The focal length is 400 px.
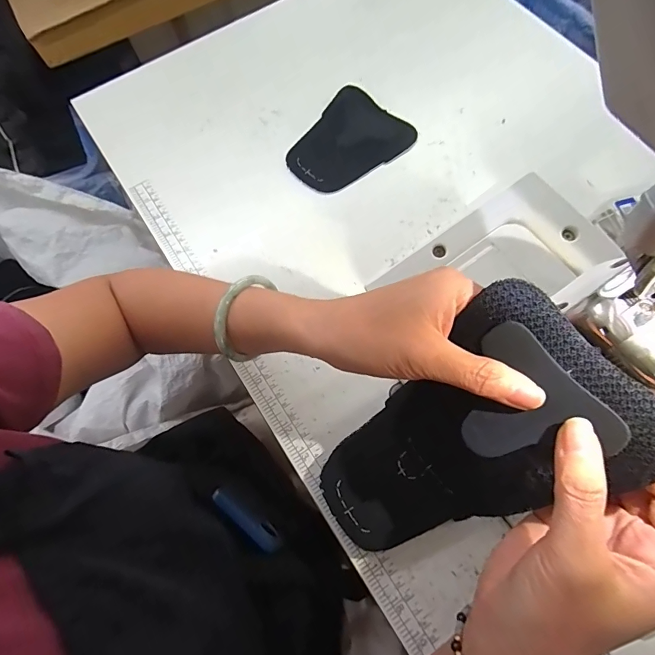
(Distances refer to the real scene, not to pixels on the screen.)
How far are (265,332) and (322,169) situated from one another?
0.828 feet

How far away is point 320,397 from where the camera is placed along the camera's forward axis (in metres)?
0.353

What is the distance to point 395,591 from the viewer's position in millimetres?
301

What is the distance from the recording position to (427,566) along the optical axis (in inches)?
12.06

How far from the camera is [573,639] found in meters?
0.166

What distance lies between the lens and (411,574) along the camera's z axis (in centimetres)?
30.5

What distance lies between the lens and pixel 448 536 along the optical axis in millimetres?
311

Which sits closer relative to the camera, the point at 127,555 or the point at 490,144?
the point at 127,555

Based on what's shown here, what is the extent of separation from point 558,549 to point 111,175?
75.9 cm

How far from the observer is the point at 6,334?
226 mm

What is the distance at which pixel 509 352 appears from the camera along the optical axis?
19.6cm

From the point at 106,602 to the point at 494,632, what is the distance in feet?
0.590

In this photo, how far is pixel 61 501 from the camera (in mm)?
198

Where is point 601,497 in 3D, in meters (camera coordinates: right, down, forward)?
(0.112, 0.069, 0.165)

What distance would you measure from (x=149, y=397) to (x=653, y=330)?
521mm

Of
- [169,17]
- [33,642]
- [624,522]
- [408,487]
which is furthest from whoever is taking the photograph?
[169,17]

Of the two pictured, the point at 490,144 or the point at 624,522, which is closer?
the point at 624,522

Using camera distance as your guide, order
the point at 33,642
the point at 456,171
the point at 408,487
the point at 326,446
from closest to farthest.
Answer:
the point at 33,642, the point at 408,487, the point at 326,446, the point at 456,171

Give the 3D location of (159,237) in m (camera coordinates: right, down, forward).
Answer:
(-0.172, -0.092, 0.412)

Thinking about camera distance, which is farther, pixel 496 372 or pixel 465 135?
pixel 465 135

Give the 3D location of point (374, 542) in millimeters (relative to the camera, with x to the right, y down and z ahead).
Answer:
(35, 159, 296)

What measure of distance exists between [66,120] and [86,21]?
0.220 metres

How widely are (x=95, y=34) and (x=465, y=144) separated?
0.523 metres
